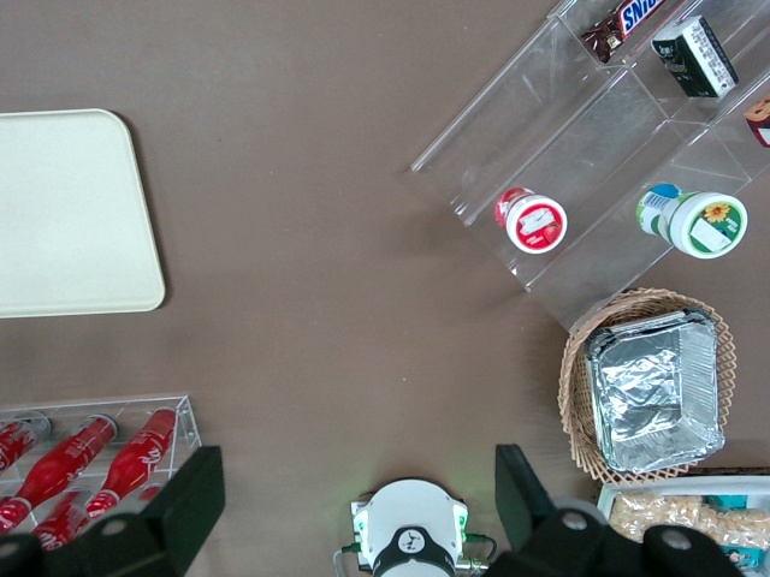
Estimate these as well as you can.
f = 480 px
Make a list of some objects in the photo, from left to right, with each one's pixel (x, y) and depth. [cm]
1. clear plastic bin: [551, 78], 55.4 cm
2. clear plastic organizer: [562, 123], 56.9 cm
3. wicker basket: [574, 397], 65.8 cm
4. foil-wrapped package: [653, 381], 60.3 cm

